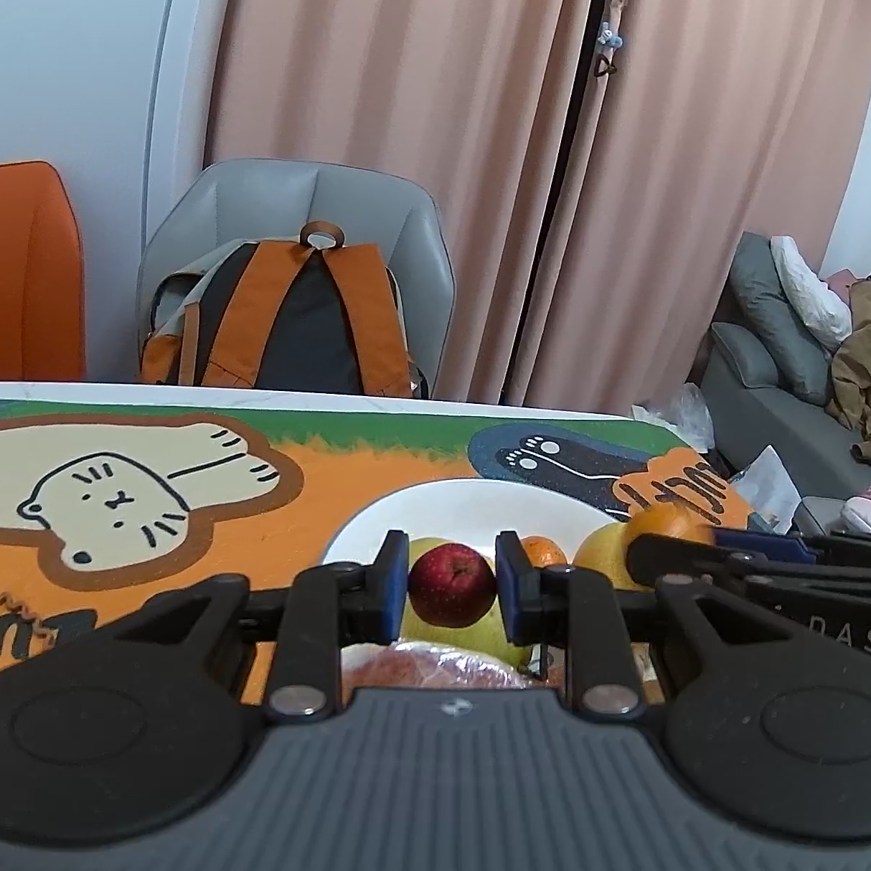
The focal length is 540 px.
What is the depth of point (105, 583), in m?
0.236
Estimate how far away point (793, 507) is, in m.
1.321
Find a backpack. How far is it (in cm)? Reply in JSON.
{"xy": [286, 315], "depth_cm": 64.6}
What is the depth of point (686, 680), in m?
0.071
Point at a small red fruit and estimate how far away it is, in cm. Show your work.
Location: (450, 581)
Opposite edges: (452, 542), (452, 627)
Apparent span = 627 − 542 = 85 px
Actual span ≈ 2.1 cm
Depth = focal length × actual span ÷ apparent span = 540 × 2.1 ÷ 85 = 13.3 cm
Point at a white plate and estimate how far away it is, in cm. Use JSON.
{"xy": [469, 513], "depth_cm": 31.3}
